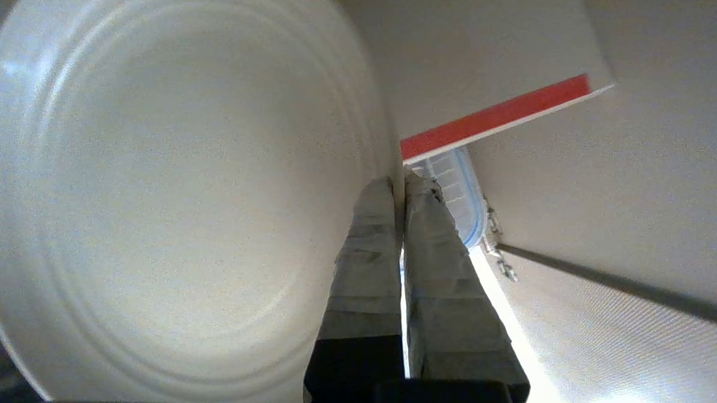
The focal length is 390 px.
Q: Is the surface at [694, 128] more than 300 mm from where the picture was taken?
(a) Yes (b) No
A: b
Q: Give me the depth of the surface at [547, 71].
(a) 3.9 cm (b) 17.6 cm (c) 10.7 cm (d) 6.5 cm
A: b
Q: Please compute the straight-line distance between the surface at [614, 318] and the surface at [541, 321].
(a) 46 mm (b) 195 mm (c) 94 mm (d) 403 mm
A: b
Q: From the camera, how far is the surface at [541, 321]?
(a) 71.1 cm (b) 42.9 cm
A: b
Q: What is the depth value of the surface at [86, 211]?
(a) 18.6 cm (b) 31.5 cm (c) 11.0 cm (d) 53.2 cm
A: a
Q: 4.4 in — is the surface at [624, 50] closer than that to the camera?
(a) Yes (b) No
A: b
